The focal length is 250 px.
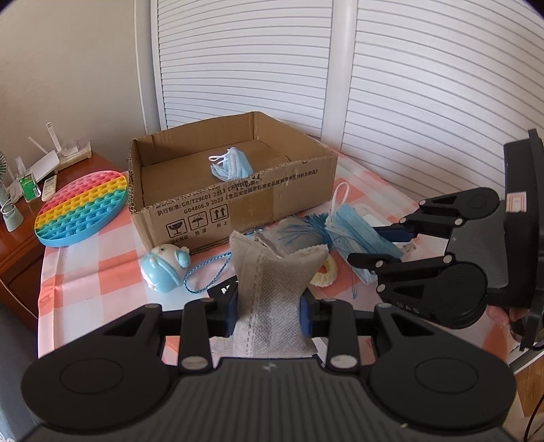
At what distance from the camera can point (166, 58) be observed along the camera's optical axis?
0.727 meters

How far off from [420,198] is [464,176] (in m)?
0.114

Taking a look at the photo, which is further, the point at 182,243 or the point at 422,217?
the point at 182,243

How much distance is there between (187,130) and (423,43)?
0.468 m

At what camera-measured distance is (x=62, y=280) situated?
0.237 metres

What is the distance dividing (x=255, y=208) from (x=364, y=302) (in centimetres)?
16.0

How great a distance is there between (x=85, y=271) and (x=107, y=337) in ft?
0.864

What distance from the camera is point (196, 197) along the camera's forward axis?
0.242 m

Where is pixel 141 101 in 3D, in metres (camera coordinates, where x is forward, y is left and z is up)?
(0.839, 0.513, 0.515)

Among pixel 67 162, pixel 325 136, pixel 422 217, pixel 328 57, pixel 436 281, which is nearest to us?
pixel 436 281

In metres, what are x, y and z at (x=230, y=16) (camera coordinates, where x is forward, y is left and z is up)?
(0.503, 0.102, 0.578)

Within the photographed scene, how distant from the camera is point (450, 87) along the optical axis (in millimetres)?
308

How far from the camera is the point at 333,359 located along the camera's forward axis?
6.1 centimetres

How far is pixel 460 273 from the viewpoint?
0.433ft

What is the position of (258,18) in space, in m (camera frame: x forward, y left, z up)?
(0.471, 0.024, 0.523)

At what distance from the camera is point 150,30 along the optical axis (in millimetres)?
676

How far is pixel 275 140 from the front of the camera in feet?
1.453

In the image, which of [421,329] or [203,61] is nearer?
[421,329]

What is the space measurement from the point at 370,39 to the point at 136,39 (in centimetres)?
84.7

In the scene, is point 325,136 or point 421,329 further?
point 325,136

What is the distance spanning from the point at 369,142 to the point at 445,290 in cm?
42.0

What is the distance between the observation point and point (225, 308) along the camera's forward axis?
0.103 meters

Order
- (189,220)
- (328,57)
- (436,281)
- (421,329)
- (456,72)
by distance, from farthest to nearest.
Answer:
(328,57), (456,72), (189,220), (436,281), (421,329)
